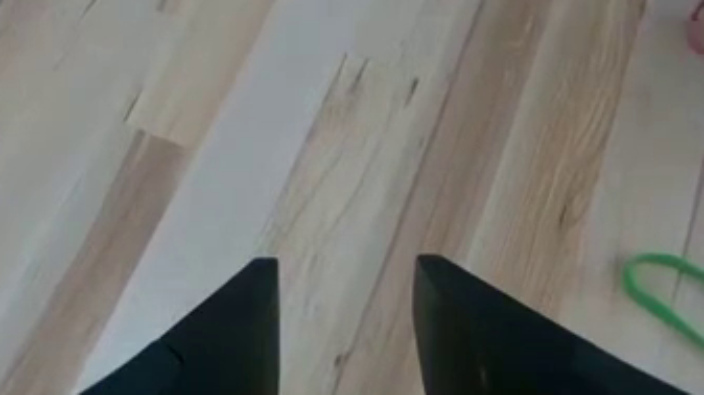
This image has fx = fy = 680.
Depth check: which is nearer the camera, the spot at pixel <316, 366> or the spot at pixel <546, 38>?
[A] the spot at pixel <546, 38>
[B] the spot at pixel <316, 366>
B
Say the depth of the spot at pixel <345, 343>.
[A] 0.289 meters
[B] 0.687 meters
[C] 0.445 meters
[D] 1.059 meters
A
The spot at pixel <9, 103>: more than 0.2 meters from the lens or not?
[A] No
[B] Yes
B
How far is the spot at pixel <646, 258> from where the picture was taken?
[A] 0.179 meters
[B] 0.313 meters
B
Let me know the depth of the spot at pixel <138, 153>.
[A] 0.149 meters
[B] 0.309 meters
B
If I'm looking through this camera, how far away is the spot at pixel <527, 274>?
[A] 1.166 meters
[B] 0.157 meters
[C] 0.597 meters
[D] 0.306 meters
D
